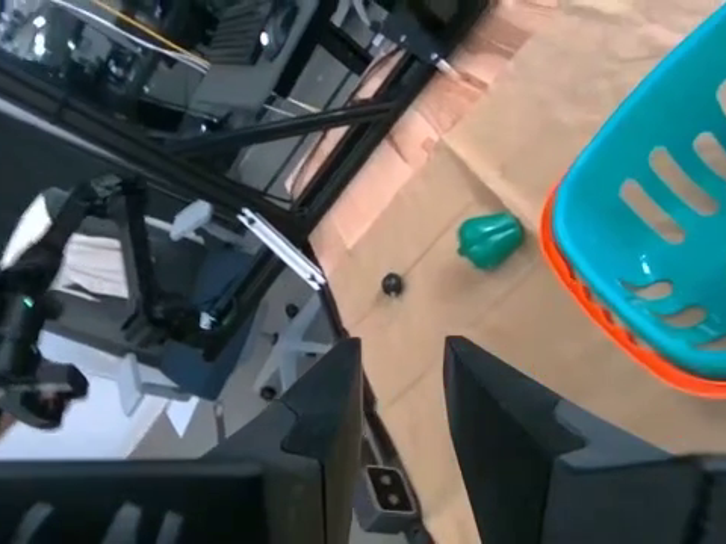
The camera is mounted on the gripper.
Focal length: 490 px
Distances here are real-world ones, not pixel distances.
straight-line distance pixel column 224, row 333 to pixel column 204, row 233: 118.2 centimeters
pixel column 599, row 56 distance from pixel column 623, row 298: 30.2 centimeters
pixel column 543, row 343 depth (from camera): 39.3 centimeters
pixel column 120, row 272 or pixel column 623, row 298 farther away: pixel column 120, row 272
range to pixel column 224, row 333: 82.4 centimeters
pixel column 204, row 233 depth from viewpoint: 191.4 centimeters
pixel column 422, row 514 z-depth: 41.2 centimeters
